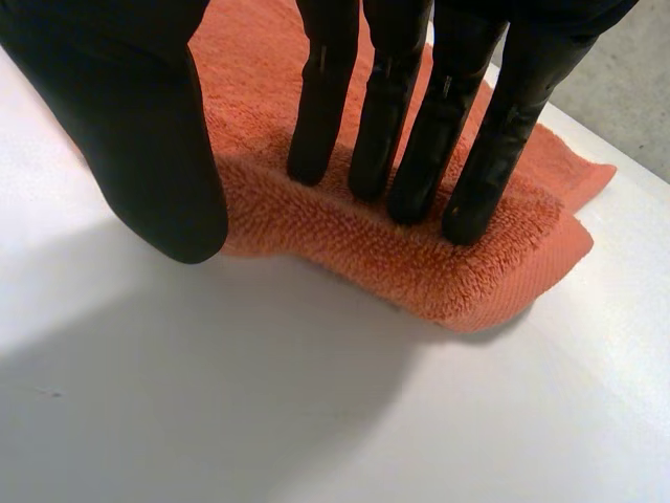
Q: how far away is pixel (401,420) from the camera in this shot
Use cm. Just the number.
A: 11.5
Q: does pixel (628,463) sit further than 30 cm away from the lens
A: No
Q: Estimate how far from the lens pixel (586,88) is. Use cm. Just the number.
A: 56.7
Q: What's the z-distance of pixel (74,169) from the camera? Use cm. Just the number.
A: 12.9
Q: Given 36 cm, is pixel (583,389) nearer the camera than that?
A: Yes
